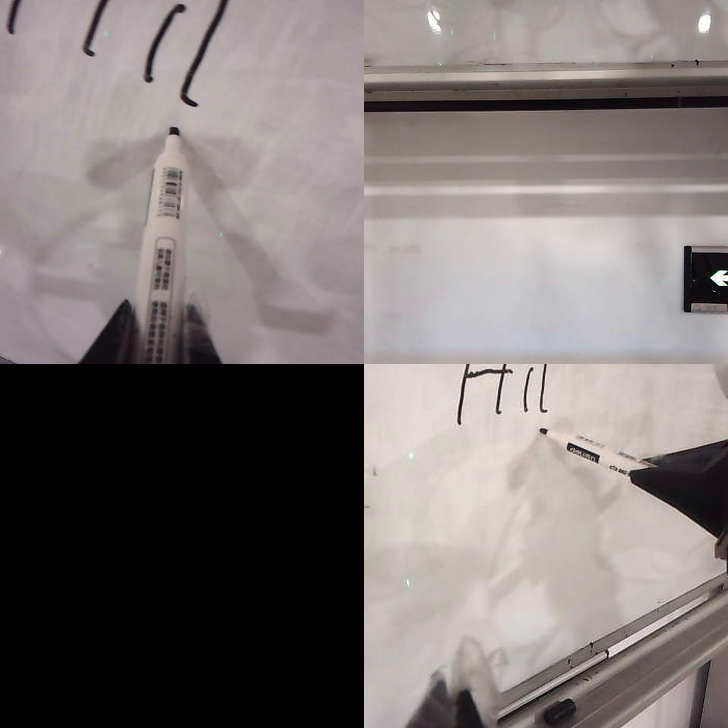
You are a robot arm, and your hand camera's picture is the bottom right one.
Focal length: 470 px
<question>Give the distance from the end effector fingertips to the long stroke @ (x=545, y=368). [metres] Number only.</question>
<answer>0.316</answer>
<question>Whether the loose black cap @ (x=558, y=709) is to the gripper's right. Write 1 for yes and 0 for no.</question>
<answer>1</answer>
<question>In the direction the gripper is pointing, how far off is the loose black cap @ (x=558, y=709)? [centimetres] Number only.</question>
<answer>25.3</answer>
